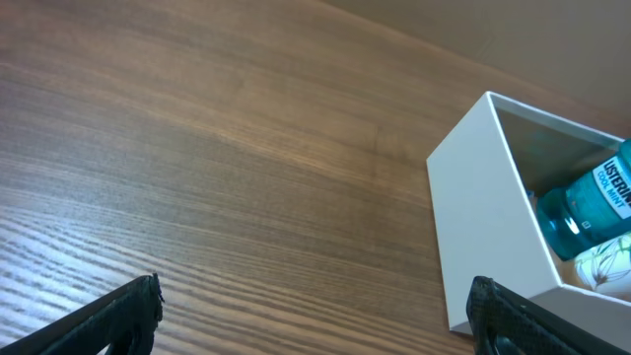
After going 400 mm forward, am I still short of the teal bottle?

No.

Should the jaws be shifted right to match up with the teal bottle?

Yes.

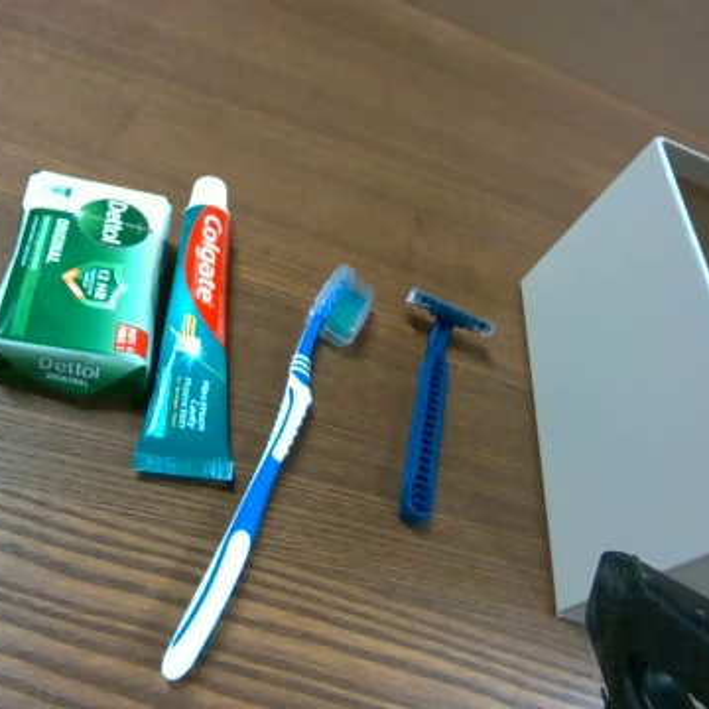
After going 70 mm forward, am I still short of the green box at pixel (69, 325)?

Yes.

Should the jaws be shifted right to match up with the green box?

No.

